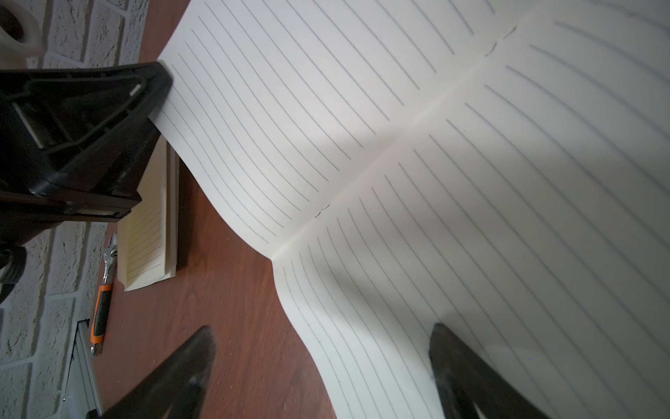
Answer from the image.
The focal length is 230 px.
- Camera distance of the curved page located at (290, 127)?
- I'd estimate 5.2 inches.
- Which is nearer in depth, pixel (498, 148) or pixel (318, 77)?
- That would be pixel (498, 148).
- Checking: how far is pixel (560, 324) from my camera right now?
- It's about 2.9 inches away.
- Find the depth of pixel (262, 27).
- Close to 5.1 inches.
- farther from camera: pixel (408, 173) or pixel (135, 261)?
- Pixel (135, 261) sits farther back.
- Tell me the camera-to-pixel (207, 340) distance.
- Its depth is about 3.5 inches.
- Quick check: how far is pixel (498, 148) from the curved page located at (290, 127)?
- 3.9 inches
